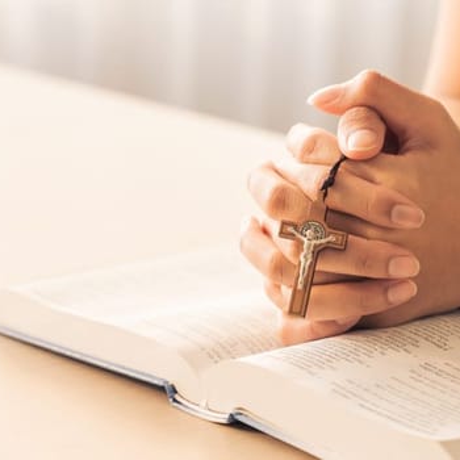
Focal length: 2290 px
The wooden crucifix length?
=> 5.0 centimetres.
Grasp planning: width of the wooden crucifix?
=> 2.6 centimetres.
